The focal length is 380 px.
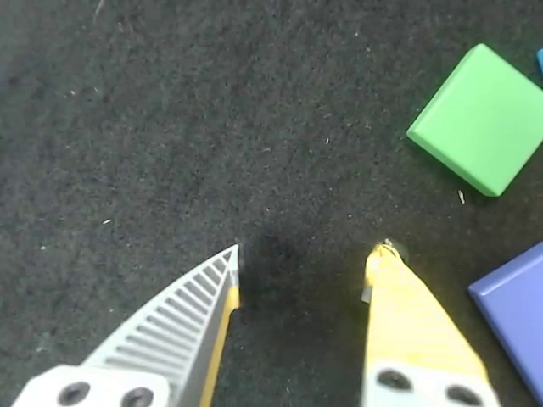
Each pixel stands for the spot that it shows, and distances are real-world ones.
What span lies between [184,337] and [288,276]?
5.2 cm

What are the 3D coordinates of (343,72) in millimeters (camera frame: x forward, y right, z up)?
(129, 27, 42)

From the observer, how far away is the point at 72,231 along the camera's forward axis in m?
0.133

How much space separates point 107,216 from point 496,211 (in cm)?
13.1

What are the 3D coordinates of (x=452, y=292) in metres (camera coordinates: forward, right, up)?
(0.131, 0.064, -0.032)

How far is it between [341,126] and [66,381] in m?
0.103

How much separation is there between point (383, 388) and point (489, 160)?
8.1 cm

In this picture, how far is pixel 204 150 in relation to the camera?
0.131m

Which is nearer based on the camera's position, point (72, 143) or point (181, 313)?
point (181, 313)

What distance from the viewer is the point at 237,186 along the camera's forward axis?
13.1 cm

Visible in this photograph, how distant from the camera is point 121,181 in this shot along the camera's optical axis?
13.2cm

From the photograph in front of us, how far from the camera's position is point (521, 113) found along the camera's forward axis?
119 mm

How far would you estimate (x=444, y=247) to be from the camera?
0.130 metres

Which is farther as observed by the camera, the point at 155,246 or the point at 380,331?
the point at 155,246

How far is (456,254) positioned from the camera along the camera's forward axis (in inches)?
5.13

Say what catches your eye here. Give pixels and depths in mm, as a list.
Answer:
- green square (484,114): 120 mm

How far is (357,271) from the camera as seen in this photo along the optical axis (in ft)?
0.431

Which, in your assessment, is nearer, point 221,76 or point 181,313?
point 181,313
